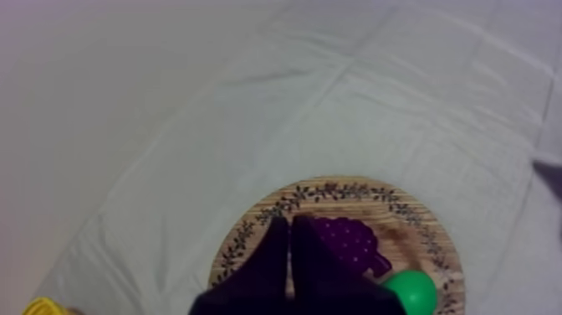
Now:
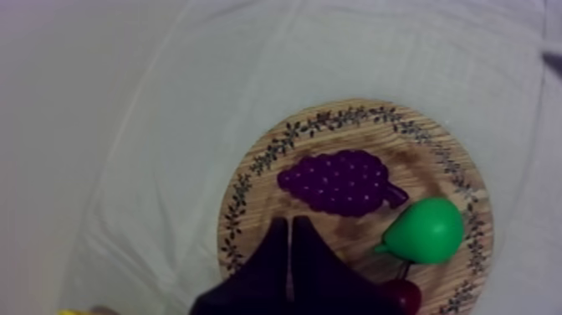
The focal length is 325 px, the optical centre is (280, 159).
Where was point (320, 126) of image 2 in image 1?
[326, 195]
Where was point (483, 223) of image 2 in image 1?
[456, 302]
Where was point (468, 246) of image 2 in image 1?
out of view
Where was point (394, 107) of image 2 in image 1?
[393, 190]
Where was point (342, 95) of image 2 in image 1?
[350, 172]
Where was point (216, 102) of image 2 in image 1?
[237, 154]
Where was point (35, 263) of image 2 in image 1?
[25, 248]
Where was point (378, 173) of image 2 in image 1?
[369, 241]
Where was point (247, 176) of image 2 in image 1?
[252, 224]
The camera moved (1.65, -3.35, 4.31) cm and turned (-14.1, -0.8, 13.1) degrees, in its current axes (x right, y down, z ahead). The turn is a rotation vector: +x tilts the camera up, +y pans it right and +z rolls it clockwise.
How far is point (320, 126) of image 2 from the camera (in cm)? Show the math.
Same point in image 1: (326, 195)
Lens distortion: small
Without the rotation = (326, 195) rotated by (14.1, 0.8, -13.1) degrees = (329, 103)
Shift in y = 103 - 126 = -23 px
Pixels from centre = 103 - 159 = -56 px
Depth = (focal length * move down - pixels from centre * move ahead) / shift = (325 * (-3.35) - (-56) * 4.31) / (-23) = (-1088.75 - (-241.36)) / (-23) = -847.39 / (-23) = 36.8 cm
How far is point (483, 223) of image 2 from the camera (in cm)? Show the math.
Same point in image 1: (456, 302)
Lens distortion: too large to triangulate
Estimated depth ≈ 30.3 cm
